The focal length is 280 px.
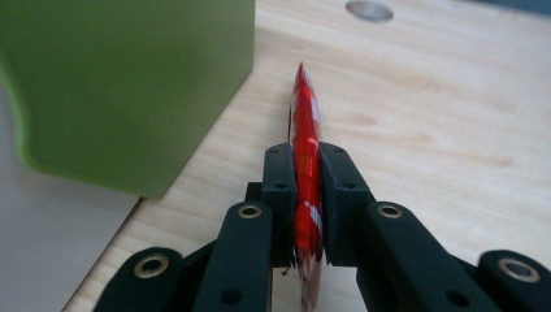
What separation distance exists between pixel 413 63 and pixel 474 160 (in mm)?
102

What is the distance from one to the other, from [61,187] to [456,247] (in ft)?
0.530

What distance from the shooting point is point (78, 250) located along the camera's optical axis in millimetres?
100

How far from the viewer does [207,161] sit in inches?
5.99

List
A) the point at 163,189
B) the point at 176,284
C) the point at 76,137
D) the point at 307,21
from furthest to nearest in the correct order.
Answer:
the point at 307,21
the point at 163,189
the point at 76,137
the point at 176,284

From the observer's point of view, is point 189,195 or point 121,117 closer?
point 121,117

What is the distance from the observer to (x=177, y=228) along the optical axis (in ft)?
0.420

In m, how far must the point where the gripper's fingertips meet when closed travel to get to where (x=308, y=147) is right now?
0.013

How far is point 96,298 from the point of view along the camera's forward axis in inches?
4.27

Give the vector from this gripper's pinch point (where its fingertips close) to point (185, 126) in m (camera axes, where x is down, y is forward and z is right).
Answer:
(-0.021, 0.024, -0.052)

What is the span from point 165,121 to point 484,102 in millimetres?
218

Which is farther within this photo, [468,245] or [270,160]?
[468,245]

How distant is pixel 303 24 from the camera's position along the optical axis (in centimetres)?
25.9

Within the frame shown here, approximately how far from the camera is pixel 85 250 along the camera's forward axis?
10.4 centimetres

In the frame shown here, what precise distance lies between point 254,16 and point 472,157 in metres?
0.159

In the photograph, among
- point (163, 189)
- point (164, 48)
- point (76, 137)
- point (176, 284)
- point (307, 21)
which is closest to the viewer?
point (176, 284)

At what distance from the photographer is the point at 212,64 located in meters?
0.143

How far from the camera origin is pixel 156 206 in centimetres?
13.4

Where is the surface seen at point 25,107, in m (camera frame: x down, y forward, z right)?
(-0.011, 0.063, -0.056)

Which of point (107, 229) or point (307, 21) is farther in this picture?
point (307, 21)

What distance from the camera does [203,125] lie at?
0.155 m

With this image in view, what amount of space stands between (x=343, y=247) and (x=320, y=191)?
0.019m

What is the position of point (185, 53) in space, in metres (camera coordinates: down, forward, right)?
(-0.042, 0.117, -0.037)

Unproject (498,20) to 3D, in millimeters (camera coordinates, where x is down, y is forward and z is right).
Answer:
(-144, 297, 237)

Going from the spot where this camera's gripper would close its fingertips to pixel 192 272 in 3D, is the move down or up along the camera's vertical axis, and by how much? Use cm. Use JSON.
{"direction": "down", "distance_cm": 1.9}

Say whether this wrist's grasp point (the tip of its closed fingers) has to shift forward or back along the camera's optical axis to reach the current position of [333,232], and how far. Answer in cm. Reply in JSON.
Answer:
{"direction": "back", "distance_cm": 3.3}
